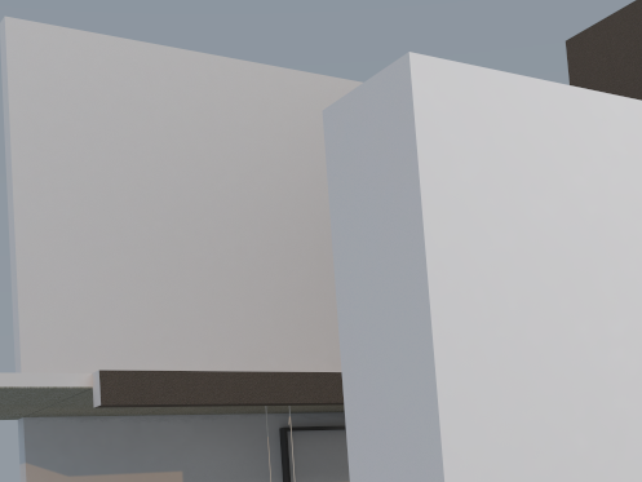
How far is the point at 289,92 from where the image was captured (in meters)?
12.3

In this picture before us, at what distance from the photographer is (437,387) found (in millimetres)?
3021

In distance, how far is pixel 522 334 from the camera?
10.5 feet

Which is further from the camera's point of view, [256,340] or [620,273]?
[256,340]

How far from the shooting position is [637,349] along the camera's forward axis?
3.43 metres

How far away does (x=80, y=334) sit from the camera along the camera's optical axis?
10539mm

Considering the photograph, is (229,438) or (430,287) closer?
(430,287)

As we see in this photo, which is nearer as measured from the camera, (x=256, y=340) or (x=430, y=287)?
(x=430, y=287)

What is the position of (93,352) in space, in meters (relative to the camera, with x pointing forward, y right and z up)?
(10.55, -2.04, -1.01)

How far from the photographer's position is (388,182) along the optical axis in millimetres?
3297

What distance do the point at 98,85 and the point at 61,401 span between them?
3383mm

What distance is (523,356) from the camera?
320cm

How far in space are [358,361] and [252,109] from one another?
29.1 feet

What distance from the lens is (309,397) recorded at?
927 centimetres

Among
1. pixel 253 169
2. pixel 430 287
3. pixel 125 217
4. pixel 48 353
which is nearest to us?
pixel 430 287

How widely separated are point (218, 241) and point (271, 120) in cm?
147

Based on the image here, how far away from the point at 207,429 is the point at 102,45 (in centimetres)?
373

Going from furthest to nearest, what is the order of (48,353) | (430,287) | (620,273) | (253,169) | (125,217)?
(253,169) → (125,217) → (48,353) → (620,273) → (430,287)

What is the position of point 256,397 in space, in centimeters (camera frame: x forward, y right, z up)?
(904, -51, -123)

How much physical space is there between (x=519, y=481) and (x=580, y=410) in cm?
32

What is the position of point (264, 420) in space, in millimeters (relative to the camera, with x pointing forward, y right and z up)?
(11201, -565, -1754)

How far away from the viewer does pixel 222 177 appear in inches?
459

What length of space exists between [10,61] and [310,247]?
3.28 metres
